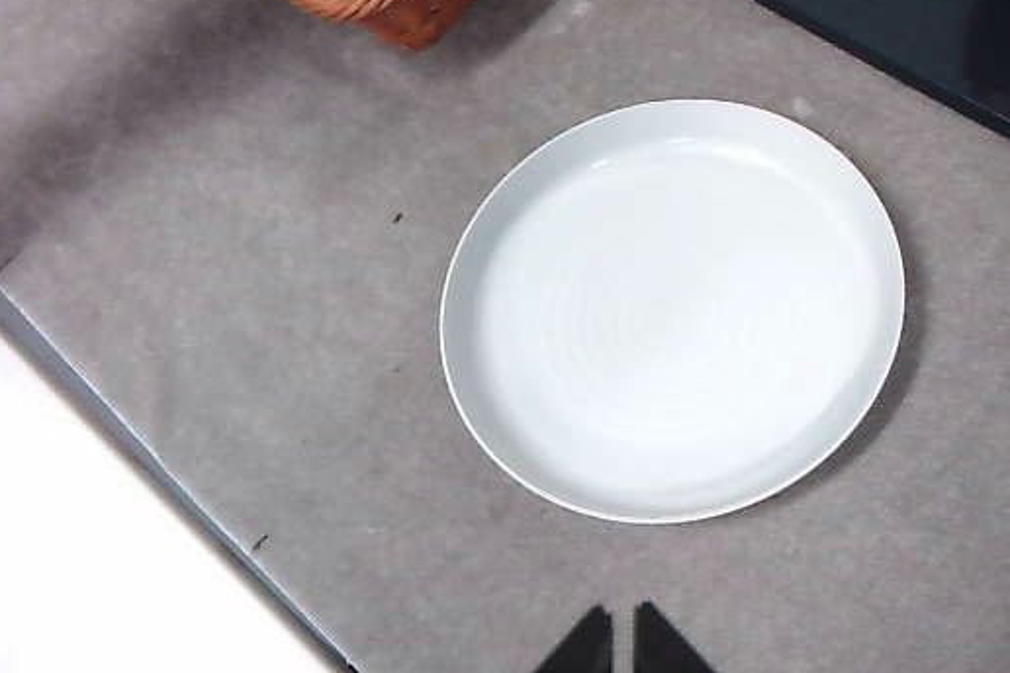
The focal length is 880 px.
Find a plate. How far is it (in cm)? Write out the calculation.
Position in the image: (674, 292)
Endpoints: (441, 311), (901, 311)
Apparent span = 901 - 441 = 460 px
True span ≈ 18.5 cm
Distance from the camera = focal length · true span / apparent span = 880 · 18.5 / 460 = 35.4 cm
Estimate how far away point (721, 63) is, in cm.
40.3
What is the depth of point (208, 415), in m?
0.398
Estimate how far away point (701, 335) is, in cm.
35.8
